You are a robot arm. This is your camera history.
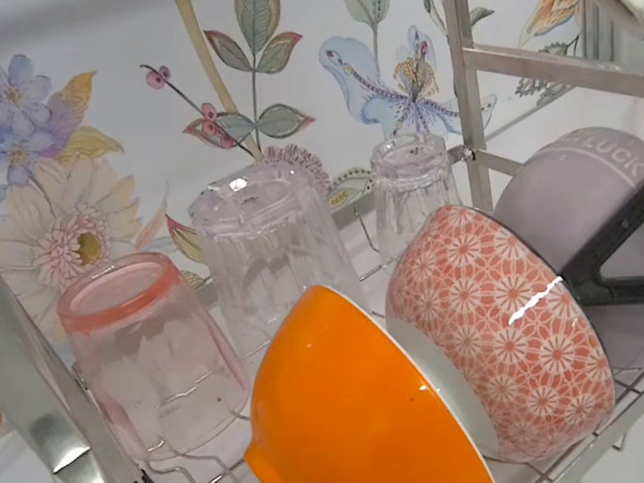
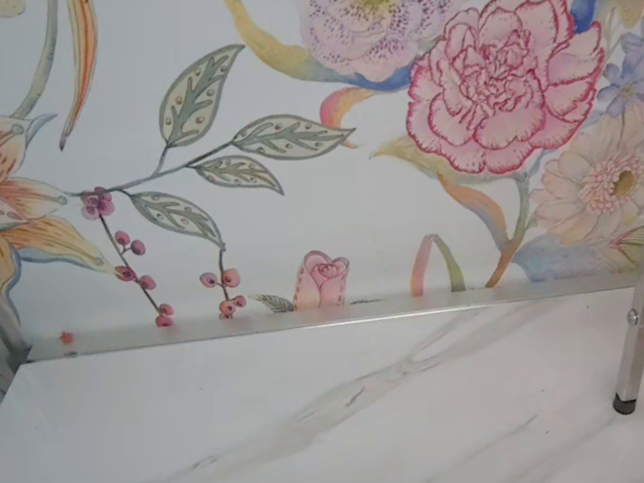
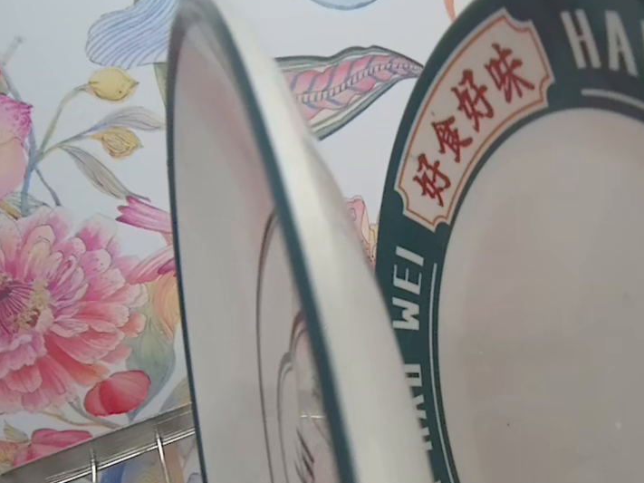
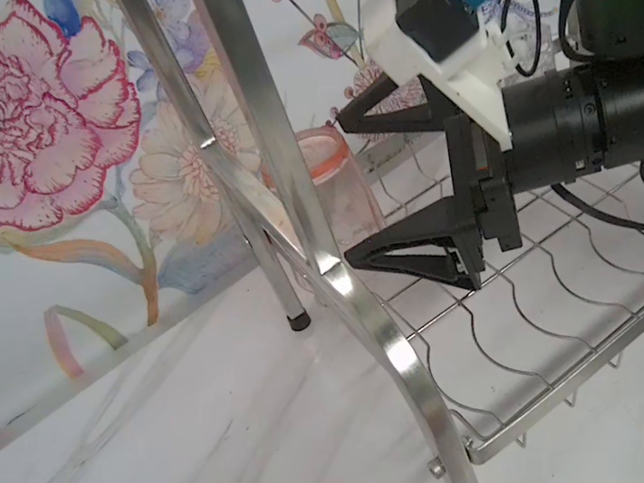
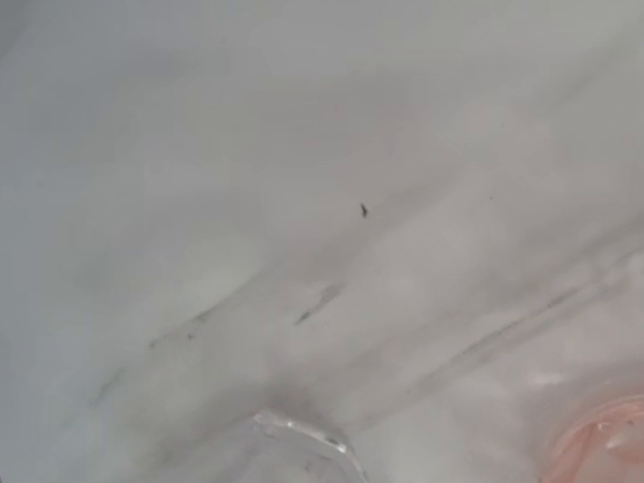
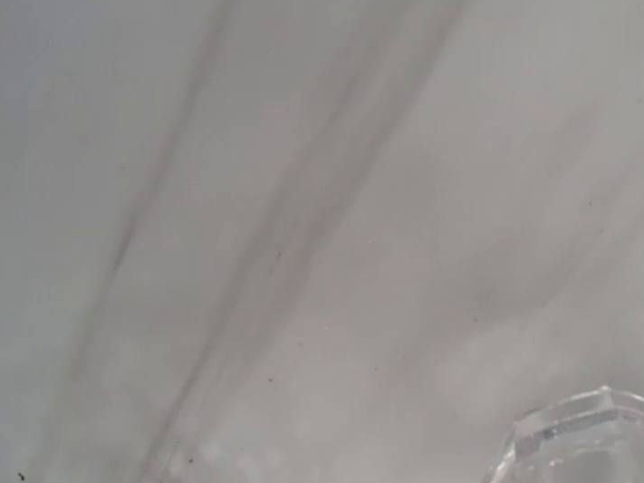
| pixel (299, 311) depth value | 159 millimetres |
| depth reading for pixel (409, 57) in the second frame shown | 477 millimetres |
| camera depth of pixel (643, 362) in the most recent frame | 121 millimetres |
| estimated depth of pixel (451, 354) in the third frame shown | 187 millimetres |
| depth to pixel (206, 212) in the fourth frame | 585 millimetres |
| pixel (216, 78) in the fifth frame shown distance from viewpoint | 162 millimetres |
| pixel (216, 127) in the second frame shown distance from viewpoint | 505 millimetres |
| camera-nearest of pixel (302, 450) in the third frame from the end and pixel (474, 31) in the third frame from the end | Pixel (474, 31) in the third frame from the end |
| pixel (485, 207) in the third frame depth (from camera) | 168 millimetres |
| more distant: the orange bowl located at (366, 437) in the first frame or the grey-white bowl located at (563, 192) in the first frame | The grey-white bowl |
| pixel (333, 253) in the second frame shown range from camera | 554 millimetres |
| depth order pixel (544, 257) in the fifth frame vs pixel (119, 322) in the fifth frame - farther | Pixel (119, 322) in the fifth frame |
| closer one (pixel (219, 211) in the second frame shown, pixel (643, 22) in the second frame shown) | Pixel (643, 22) in the second frame shown |
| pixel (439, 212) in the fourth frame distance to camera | 325 millimetres |
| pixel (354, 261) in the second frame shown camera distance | 558 millimetres |
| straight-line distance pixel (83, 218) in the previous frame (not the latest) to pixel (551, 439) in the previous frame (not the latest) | 136 millimetres |
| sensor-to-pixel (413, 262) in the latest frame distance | 142 millimetres |
